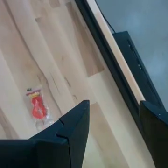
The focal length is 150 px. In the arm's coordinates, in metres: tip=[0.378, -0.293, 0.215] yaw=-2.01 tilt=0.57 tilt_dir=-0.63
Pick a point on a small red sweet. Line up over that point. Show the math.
Small red sweet: at (38, 106)
Where the gripper would land: (96, 112)
Gap right in the picture ≈ -0.117 m
Gap up in the picture ≈ 0.009 m
Picture right, in the arm's axes = (cos(yaw), sin(yaw)) = (cos(-2.01), sin(-2.01)) = (-0.425, -0.905)
Picture up, in the arm's axes = (-sin(yaw), cos(yaw)) = (0.905, -0.425)
Move = gap right * picture right + gap up * picture up = -0.117 * (-0.425, -0.905) + 0.009 * (0.905, -0.425) = (0.058, 0.102) m
Goal = tip + move = (0.378, -0.293) + (0.058, 0.102) = (0.436, -0.191) m
Length of the move = sqrt(0.058^2 + 0.102^2) = 0.117 m
Lined up already (within 0.02 m)? 0.117 >= 0.02, so no
